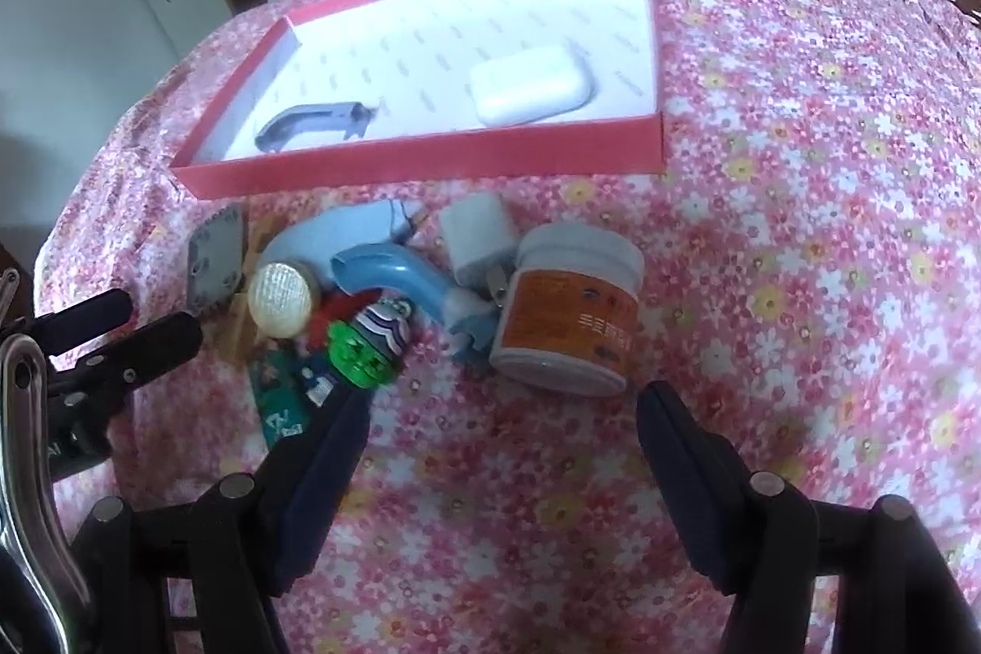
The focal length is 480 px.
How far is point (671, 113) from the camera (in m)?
0.202
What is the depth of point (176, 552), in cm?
5.7
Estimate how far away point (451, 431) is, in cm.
15.4
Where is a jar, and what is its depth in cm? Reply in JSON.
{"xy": [568, 321], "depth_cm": 12.5}
